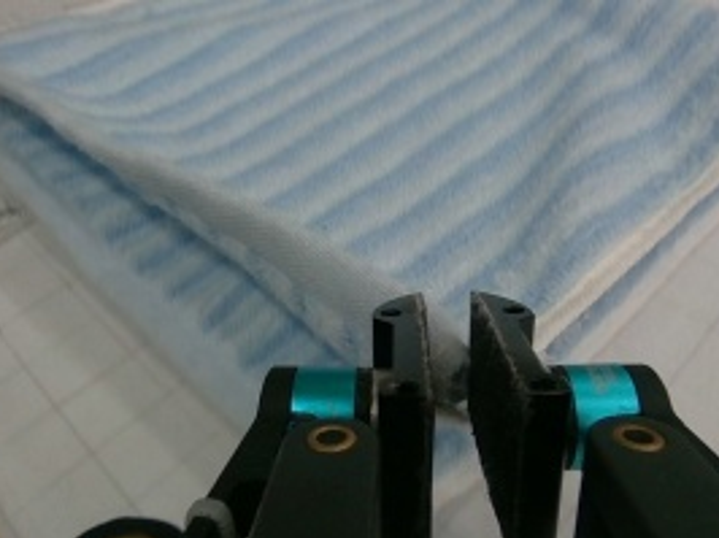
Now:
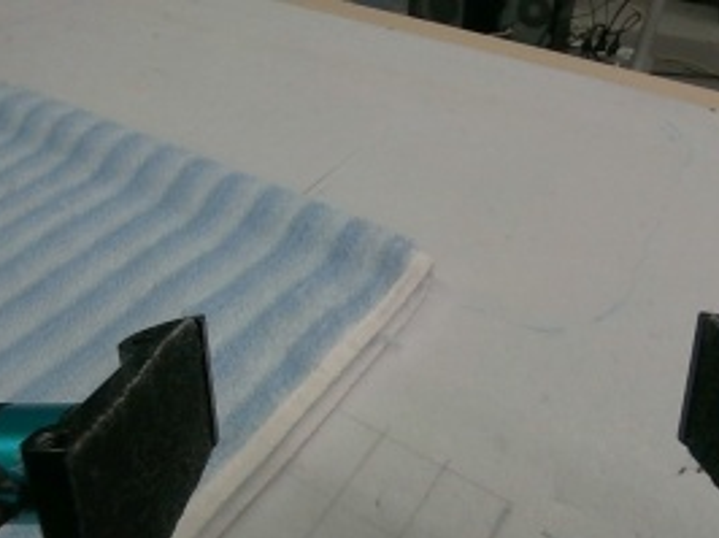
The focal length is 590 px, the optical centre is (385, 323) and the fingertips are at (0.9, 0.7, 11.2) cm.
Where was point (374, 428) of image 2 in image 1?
out of view
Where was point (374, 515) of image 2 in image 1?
out of view
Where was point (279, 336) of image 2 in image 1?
[702, 112]
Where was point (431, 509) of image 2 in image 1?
out of view
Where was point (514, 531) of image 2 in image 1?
out of view
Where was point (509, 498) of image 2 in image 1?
out of view
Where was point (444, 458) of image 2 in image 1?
out of view
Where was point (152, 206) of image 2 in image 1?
[555, 11]
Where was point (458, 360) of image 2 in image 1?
out of view
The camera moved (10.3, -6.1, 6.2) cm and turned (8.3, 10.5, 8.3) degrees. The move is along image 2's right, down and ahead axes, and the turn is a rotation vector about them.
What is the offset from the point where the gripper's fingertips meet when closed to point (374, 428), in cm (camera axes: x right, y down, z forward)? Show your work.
In image 1: out of view, so can't triangulate
Depth by eye: about 16.9 cm
Right of the camera = (x - centre x) * depth / focal length = (374 - 385) * 16.9 / 590 = -0.3 cm
Down from the camera = (y - centre y) * depth / focal length = (428 - 323) * 16.9 / 590 = 3.0 cm
Offset = (right, down, depth) - fingertips = (-0.3, 3.0, 16.9) - (0.9, 0.7, 11.2) = (-1.2, 2.3, 5.7) cm
Is that point where the fingertips would close? no
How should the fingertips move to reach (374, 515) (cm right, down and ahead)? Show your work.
In image 1: out of view, so can't triangulate
Depth by eye: about 15.1 cm
Right of the camera = (x - centre x) * depth / focal length = (374 - 385) * 15.1 / 590 = -0.3 cm
Down from the camera = (y - centre y) * depth / focal length = (515 - 323) * 15.1 / 590 = 4.9 cm
Offset = (right, down, depth) - fingertips = (-0.3, 4.9, 15.1) - (0.9, 0.7, 11.2) = (-1.2, 4.2, 3.9) cm
Is that point where the fingertips would close? no
